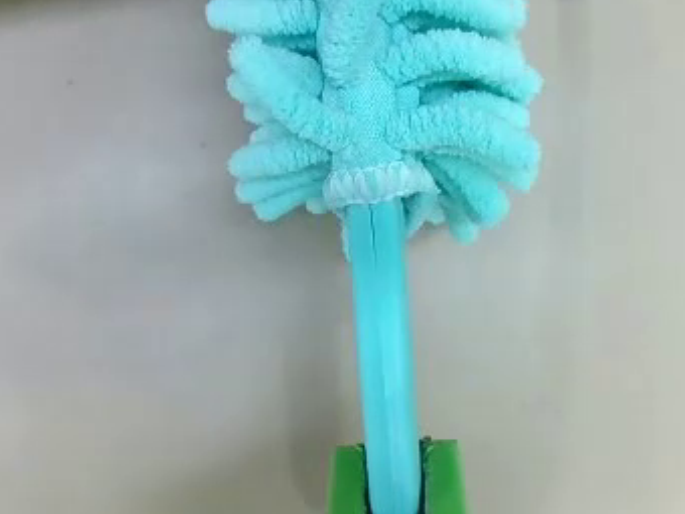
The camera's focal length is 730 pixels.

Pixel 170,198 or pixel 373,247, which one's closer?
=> Going with pixel 373,247.
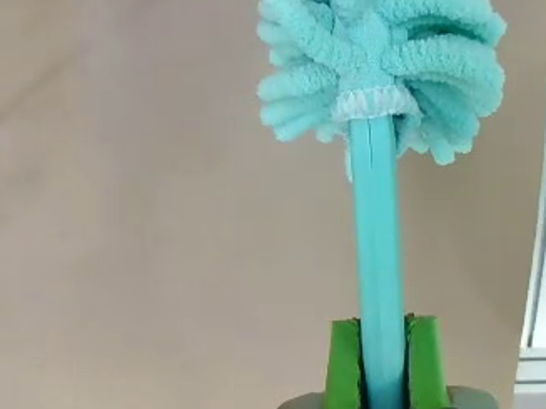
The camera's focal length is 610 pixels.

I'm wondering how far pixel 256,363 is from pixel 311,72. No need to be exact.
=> The distance is about 14 in.
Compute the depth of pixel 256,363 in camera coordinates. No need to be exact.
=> It's 18 in away.
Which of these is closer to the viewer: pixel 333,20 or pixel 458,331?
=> Pixel 333,20 is in front.
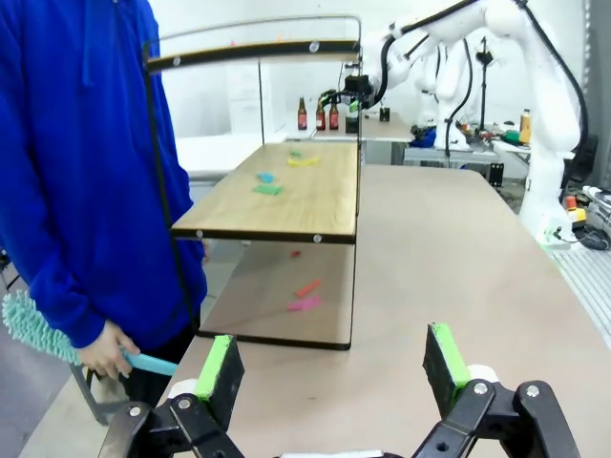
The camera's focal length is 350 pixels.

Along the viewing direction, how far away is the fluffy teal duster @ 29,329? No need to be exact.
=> Roughly 18 in.
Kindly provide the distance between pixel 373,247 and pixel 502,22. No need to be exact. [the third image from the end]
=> My estimate is 2 in.
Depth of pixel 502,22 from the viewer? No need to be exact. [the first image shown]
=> Maybe 5 in.
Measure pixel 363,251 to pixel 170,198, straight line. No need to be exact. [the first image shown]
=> I'd say 4 in.
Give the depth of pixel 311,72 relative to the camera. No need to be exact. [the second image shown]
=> It's 5 in away.
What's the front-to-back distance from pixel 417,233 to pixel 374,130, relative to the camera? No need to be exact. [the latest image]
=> Around 58 in deeper.
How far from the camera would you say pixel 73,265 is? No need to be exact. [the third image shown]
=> Approximately 18 in.
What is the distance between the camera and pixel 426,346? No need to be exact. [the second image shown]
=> 5 in or so.
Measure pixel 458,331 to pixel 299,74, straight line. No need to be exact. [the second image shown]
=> I'd say 13 in.
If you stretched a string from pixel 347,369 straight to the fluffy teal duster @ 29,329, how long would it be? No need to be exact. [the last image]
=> Approximately 21 in.
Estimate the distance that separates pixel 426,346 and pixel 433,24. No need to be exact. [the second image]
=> Close to 3 in.
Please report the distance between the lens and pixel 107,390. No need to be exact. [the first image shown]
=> Approximately 8 in.
